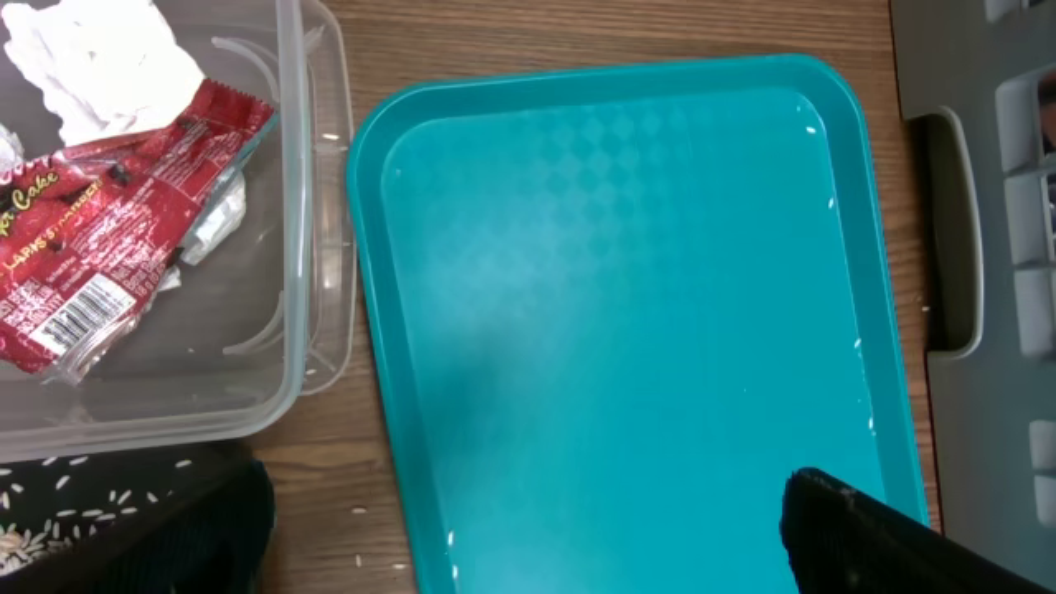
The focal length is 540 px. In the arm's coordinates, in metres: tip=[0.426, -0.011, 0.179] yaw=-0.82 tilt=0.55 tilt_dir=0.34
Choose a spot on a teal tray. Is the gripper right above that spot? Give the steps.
Teal tray: pixel (621, 233)
Going straight down, the gripper lands at: (440, 379)
Offset right in the picture ≈ 0.096 m
Offset up in the picture ≈ 0.078 m
Picture right, in the arm's axes = (cos(yaw), sin(yaw)) = (cos(-0.82), sin(-0.82)) = (0.682, -0.731)
Picture up, in the arm's axes = (-sin(yaw), cos(yaw)) = (0.731, 0.682)
Move = offset right × picture right + offset up × picture up = 0.096 × (0.682, -0.731) + 0.078 × (0.731, 0.682) = (0.122, -0.017) m
Goal = tip + move = (0.426, -0.011) + (0.122, -0.017) = (0.548, -0.028) m
Length of the move = √(0.122² + (-0.017)²) = 0.123 m
Lined up (within 0.02 m)? 0.123 ≥ 0.02, so no
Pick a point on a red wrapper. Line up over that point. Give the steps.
Red wrapper: pixel (104, 200)
Going straight down, the gripper lands at: (440, 379)
Offset right in the picture ≈ -0.131 m
Offset up in the picture ≈ 0.073 m
Picture right, in the arm's axes = (cos(yaw), sin(yaw)) = (cos(-0.82), sin(-0.82)) = (0.682, -0.731)
Picture up, in the arm's axes = (-sin(yaw), cos(yaw)) = (0.731, 0.682)
Move = offset right × picture right + offset up × picture up = -0.131 × (0.682, -0.731) + 0.073 × (0.731, 0.682) = (-0.036, 0.146) m
Goal = tip + move = (0.426, -0.011) + (-0.036, 0.146) = (0.390, 0.135) m
Length of the move = √((-0.036)² + 0.146²) = 0.150 m
Lined up before the move (within 0.02 m)? 0.150 ≥ 0.02, so no
